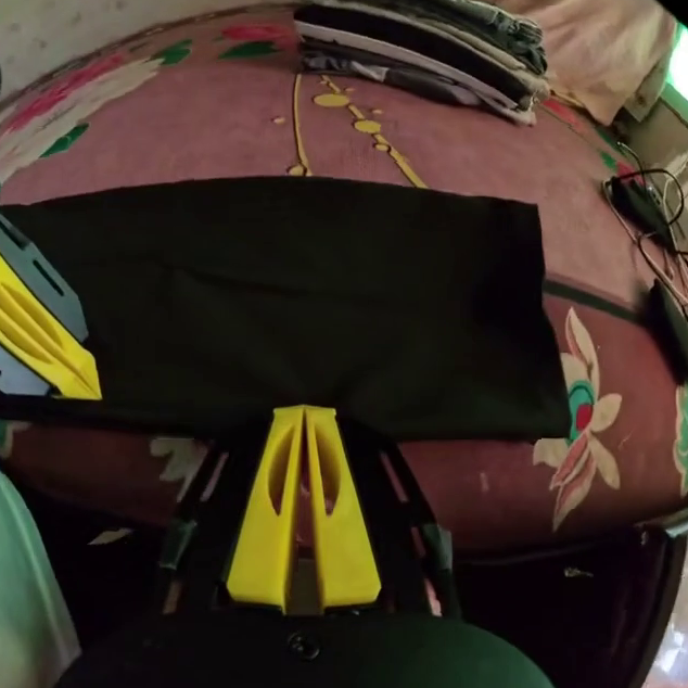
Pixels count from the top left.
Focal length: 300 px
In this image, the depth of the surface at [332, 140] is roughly 15 inches.
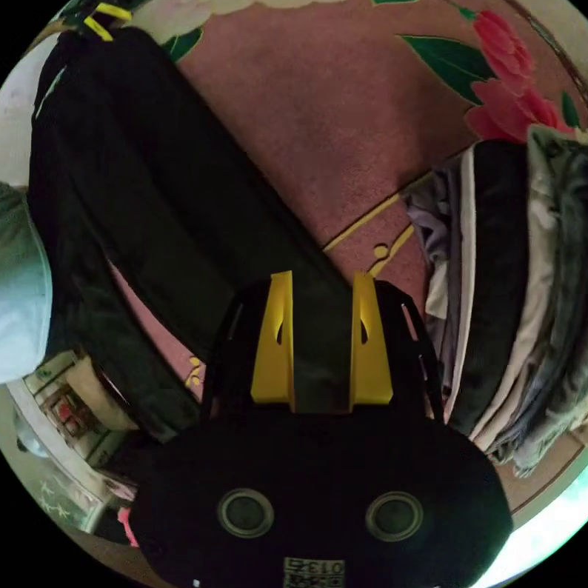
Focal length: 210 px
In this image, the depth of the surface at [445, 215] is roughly 6 inches.
